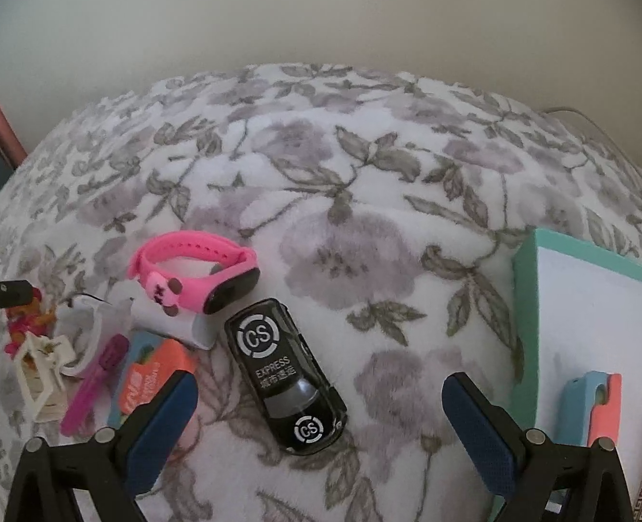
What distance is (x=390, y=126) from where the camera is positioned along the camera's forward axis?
0.744 ft

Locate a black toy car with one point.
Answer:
(285, 375)

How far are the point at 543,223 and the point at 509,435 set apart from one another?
16.5cm

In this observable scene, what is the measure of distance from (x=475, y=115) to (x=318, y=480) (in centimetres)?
31.5

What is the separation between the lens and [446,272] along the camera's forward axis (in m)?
0.150

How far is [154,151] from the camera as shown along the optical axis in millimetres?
251

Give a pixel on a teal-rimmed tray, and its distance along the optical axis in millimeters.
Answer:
(523, 313), 120 millimeters

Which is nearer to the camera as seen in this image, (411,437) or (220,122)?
(411,437)

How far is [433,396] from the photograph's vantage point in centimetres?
11.8

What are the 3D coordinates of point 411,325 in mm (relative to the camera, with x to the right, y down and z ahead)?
(44, 31, 138)

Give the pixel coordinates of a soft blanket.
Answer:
[360,197]

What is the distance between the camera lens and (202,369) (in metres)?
0.134

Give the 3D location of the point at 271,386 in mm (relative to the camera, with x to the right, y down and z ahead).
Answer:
(-19, 47, 104)

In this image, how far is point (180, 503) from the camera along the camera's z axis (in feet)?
0.311

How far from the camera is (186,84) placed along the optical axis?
35.0 cm

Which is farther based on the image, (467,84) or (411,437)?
(467,84)

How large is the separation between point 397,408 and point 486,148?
211 millimetres

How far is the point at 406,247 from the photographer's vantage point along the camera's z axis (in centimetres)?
15.5

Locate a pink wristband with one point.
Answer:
[197, 274]

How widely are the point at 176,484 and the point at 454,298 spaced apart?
0.564 feet

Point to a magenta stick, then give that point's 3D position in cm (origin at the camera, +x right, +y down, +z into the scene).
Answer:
(93,382), at (-12.0, 6.1, 11.1)

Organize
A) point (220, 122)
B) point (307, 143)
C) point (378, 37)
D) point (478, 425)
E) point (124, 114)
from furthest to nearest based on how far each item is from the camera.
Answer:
point (124, 114), point (378, 37), point (220, 122), point (307, 143), point (478, 425)

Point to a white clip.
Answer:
(41, 375)
